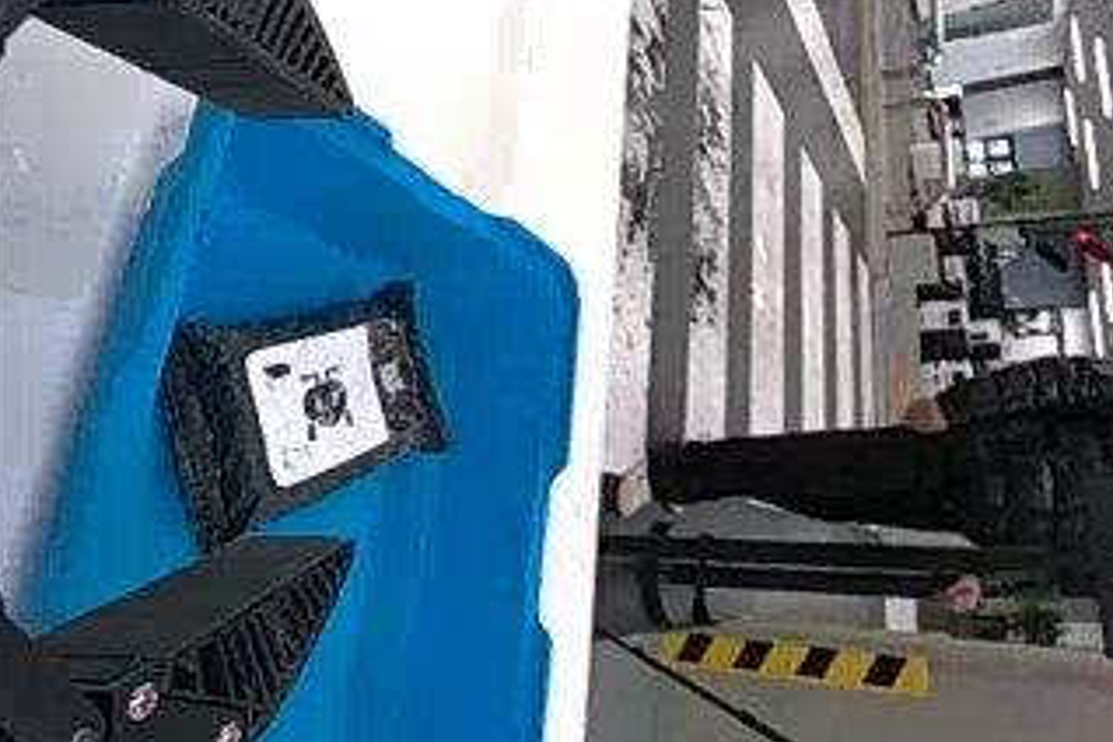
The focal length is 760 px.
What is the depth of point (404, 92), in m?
0.444
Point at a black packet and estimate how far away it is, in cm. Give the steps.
Location: (299, 393)
Endpoints: (280, 320), (322, 494)
Size in pixels = √((322 − 280)² + (494 − 320)²) = 179 px
Actual size ≈ 7.5 cm
Distance = focal length × actual size ÷ size in pixels = 760 × 7.5 ÷ 179 = 31.8 cm
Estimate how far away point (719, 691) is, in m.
2.296
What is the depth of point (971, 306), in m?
7.087
